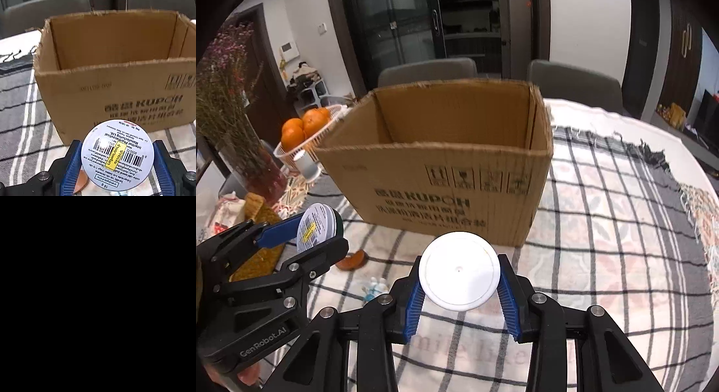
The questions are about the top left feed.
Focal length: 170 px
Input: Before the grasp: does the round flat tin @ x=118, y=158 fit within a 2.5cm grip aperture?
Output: no
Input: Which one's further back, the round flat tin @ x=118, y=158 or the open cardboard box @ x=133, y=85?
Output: open cardboard box
